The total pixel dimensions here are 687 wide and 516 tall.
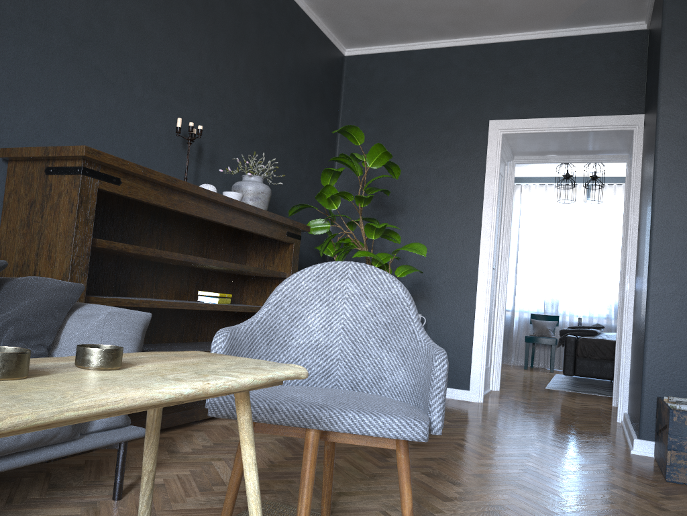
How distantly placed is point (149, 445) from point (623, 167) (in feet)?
29.1

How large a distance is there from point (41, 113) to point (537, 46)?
3.82 meters

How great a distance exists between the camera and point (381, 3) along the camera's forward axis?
15.0ft

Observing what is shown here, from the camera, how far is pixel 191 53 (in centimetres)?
345

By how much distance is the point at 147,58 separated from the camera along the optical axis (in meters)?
3.12

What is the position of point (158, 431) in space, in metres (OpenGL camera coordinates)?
(-0.34, -0.30, -1.10)

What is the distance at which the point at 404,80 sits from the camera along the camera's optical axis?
17.1ft

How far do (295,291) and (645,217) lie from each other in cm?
285

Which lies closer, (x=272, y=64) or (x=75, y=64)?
(x=75, y=64)

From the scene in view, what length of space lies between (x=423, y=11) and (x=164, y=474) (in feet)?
12.8

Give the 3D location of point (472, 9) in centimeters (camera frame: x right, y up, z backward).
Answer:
(99, 197, -455)

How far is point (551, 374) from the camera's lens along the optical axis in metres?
7.90

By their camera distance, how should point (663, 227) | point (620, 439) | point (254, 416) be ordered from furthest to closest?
1. point (620, 439)
2. point (663, 227)
3. point (254, 416)

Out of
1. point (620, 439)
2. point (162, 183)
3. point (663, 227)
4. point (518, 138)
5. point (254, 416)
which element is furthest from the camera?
point (518, 138)

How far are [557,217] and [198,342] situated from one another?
22.6ft

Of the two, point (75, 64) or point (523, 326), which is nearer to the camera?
point (75, 64)

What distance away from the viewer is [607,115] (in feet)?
15.0

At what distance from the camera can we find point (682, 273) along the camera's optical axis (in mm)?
3268

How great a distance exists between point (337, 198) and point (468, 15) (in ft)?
6.24

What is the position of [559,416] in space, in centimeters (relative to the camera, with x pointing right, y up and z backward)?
(157, -109, -433)

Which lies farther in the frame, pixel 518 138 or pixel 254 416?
pixel 518 138

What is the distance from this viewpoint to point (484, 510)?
2076 millimetres

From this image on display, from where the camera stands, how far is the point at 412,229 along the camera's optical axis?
5.07m
